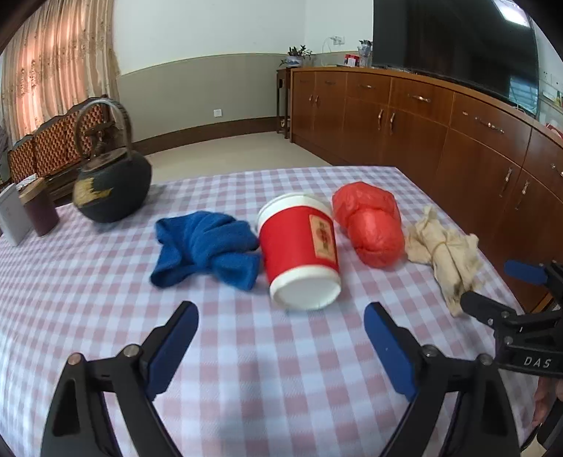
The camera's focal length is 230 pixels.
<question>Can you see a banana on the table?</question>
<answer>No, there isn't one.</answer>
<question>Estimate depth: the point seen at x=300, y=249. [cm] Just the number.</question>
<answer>15.6</answer>
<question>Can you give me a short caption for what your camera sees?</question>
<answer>A robot gripper reaches over a checked tablecloth holding a red and white container, crumpled cloth-like items and a dark kettle.</answer>
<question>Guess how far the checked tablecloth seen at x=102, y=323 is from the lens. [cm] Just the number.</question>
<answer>14.9</answer>
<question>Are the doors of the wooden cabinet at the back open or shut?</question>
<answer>The doors of the wooden cabinet are shut.</answer>
